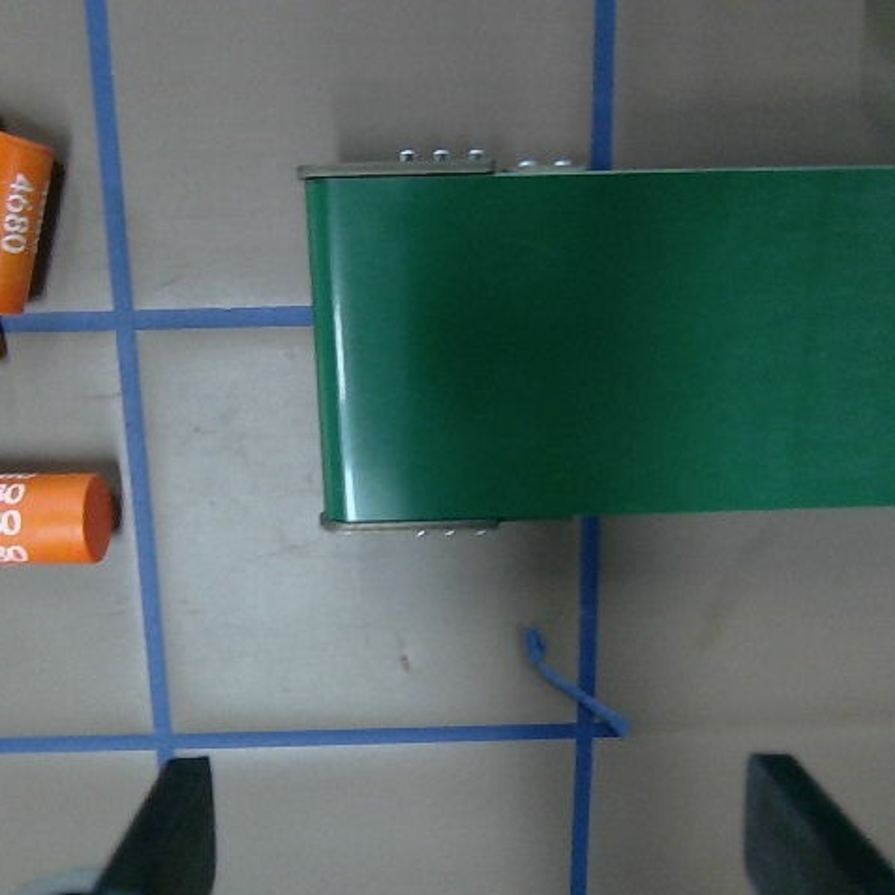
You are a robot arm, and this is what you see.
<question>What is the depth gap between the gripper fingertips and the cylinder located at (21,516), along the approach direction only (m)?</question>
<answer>Looks like 0.261 m.</answer>
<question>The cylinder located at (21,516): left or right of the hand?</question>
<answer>Easy: left.</answer>
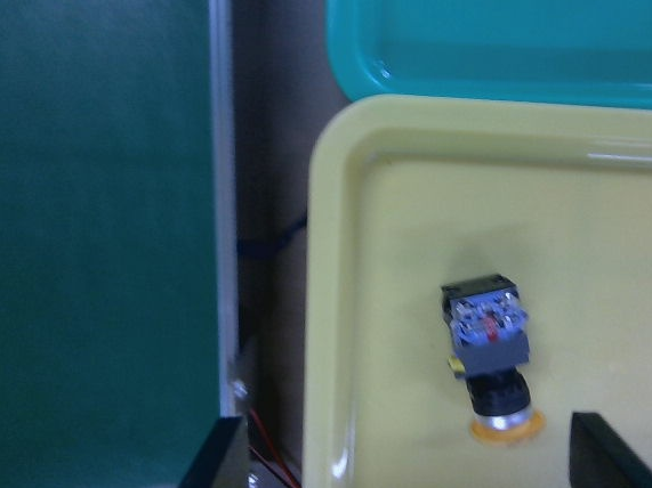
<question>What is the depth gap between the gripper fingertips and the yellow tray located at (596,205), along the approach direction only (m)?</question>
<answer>Looks like 0.117 m.</answer>
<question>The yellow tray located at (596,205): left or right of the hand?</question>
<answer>Easy: right.</answer>
